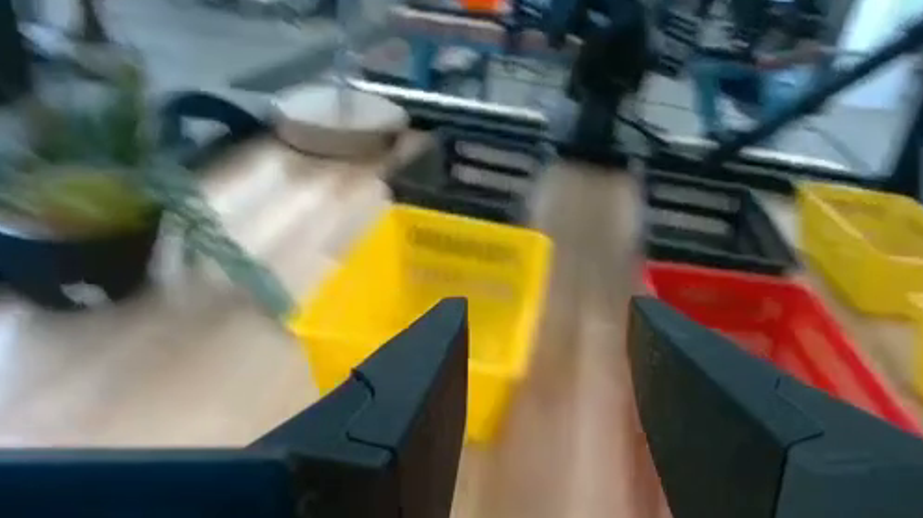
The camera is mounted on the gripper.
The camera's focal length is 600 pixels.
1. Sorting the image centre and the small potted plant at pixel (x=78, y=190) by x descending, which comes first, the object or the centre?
The centre
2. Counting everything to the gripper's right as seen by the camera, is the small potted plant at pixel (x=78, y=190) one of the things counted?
No
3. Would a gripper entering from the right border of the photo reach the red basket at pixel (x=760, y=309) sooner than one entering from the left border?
Yes
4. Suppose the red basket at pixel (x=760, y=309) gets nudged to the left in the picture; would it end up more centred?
Yes
